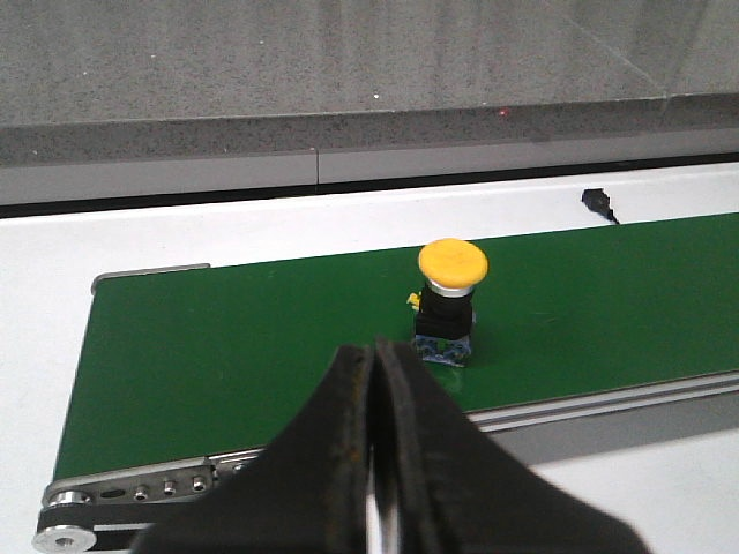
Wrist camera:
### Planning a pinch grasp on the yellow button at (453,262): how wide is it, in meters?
0.038 meters

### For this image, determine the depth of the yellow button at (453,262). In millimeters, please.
313 millimeters

